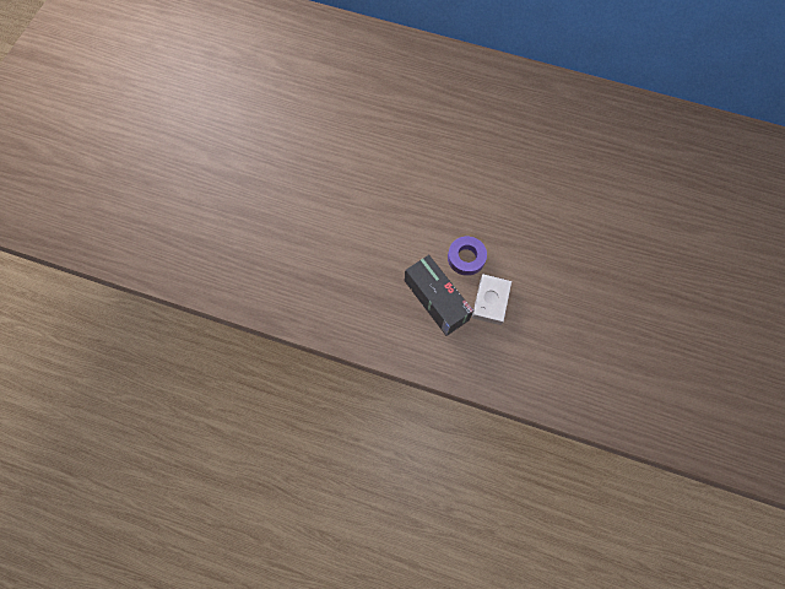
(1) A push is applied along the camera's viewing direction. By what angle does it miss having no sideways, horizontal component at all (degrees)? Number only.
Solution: 20
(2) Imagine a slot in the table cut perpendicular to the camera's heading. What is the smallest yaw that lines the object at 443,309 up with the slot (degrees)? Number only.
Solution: 55
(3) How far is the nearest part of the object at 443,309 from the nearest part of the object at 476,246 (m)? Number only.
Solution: 0.032
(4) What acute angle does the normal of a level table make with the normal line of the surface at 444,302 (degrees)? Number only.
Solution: 0
